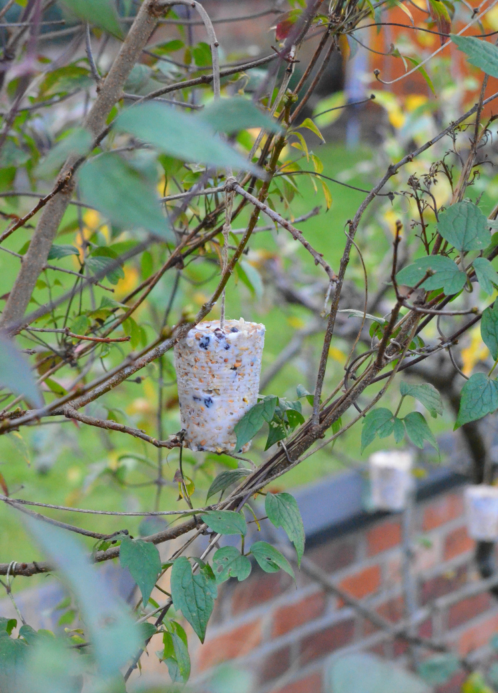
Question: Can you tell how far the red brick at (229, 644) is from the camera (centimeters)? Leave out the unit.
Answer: 223.3

